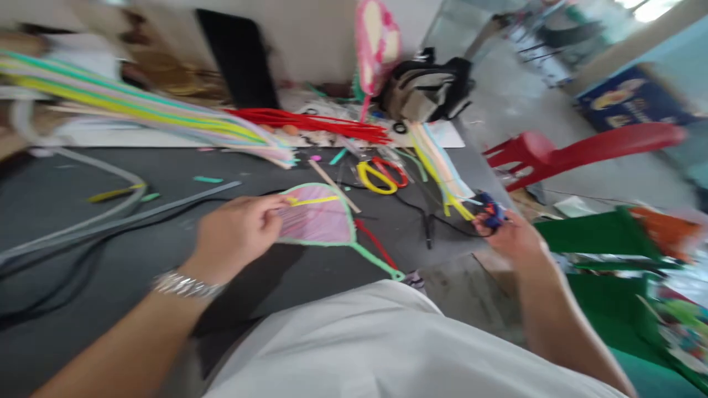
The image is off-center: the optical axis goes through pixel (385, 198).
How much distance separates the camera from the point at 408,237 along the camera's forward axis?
0.355 meters

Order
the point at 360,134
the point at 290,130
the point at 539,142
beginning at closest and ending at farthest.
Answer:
1. the point at 290,130
2. the point at 360,134
3. the point at 539,142

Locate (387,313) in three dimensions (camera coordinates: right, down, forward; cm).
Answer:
(0.3, 18.8, 22.2)

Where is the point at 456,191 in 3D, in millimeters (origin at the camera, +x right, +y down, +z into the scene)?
(159, -18, 404)

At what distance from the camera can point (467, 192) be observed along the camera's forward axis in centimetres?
41.2

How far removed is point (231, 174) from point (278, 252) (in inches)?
8.33

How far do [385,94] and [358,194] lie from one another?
347mm

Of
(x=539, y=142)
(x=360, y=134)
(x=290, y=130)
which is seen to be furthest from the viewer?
(x=539, y=142)

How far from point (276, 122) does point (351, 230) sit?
0.313m

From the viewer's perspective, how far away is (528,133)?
1.317 metres

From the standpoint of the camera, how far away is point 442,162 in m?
0.418

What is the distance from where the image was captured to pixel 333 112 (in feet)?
1.376

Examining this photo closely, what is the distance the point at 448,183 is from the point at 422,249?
0.649 feet

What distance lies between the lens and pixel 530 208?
150.5 centimetres

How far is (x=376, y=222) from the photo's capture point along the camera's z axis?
0.340 m

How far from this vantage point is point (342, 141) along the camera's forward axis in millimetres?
392

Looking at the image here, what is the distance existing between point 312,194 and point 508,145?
1.545m

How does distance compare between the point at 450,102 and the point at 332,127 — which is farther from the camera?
the point at 450,102

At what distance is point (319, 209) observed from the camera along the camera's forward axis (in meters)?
0.317

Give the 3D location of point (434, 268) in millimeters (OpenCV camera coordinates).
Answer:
(289, 549, 1056)

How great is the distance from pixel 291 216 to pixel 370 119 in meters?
0.358

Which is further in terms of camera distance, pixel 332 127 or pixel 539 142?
pixel 539 142

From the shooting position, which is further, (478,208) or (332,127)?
(478,208)
